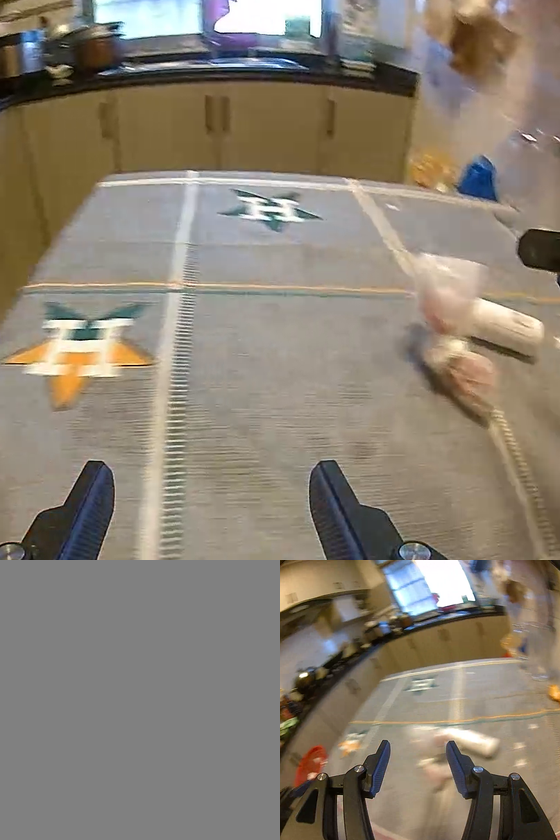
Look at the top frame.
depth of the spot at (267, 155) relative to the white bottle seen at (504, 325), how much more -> roughly 120.8 cm
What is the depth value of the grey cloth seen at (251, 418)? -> roughly 22.4 cm
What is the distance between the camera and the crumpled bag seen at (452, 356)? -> roughly 24.6 cm
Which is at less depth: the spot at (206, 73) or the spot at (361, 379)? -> the spot at (361, 379)
